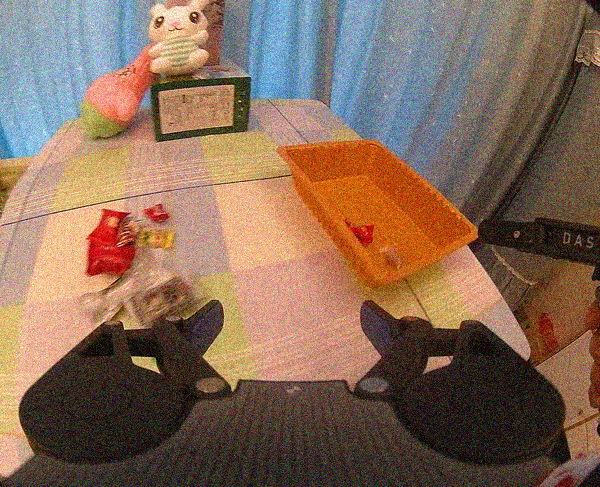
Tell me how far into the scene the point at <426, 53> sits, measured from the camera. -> I'd estimate 71.1 cm.
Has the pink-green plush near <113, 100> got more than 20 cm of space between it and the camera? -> Yes.
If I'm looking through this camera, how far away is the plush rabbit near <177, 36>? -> 40.1 cm or so.
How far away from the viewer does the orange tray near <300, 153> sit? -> About 43.3 cm from the camera.
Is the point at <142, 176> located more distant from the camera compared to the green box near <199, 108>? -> No.
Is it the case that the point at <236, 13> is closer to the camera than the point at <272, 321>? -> No.
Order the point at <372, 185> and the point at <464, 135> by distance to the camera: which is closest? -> It's the point at <372, 185>.
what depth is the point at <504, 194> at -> It's 105.3 cm away.
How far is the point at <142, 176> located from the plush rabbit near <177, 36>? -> Somewhere around 28.4 cm.
